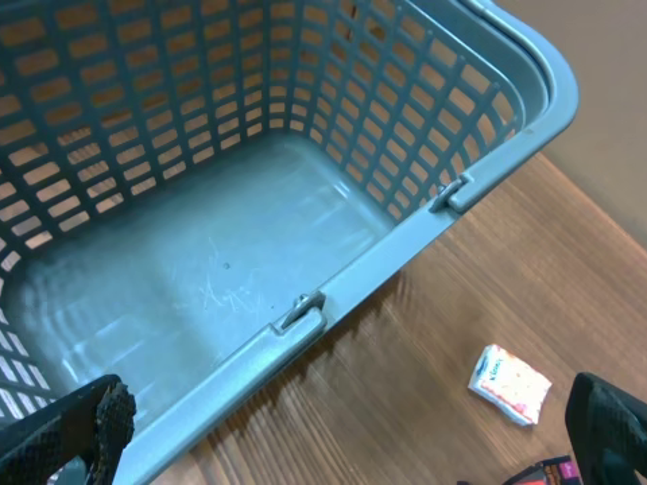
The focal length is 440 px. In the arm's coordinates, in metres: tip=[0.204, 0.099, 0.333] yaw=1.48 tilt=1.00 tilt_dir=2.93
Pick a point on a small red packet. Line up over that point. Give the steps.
Small red packet: at (510, 384)
Spot straight below the gripper: (272, 474)
Offset right in the image ≈ 0.228 m
Offset up in the image ≈ 0.083 m
Image right, in the arm's axes = (cos(yaw), sin(yaw)) = (cos(1.48), sin(1.48)) = (0.091, 0.996)
Image up, in the arm's axes = (-sin(yaw), cos(yaw)) = (-0.996, 0.091)
Move = offset right × image right + offset up × image up = 0.228 × (0.091, 0.996) + 0.083 × (-0.996, 0.091) = (-0.062, 0.235) m
New position = tip + move = (0.204, 0.099) + (-0.062, 0.235) = (0.142, 0.334) m
Length of the move = √((-0.062)² + 0.235²) = 0.243 m
Lined up to begin with (within 0.02 m)? 0.243 ≥ 0.02, so no
